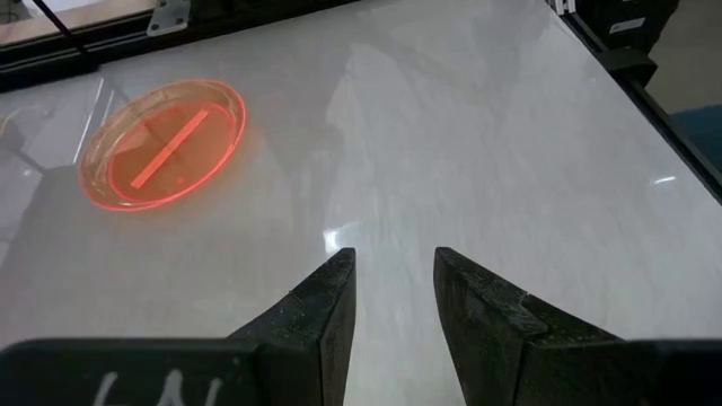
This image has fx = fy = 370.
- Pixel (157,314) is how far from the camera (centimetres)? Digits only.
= 24.9
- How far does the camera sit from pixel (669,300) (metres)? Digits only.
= 0.203
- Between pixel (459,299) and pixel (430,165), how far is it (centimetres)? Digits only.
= 20.5
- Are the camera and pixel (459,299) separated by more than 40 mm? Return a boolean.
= True
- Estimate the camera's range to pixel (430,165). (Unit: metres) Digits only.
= 0.282
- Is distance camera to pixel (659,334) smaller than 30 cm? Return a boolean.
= True
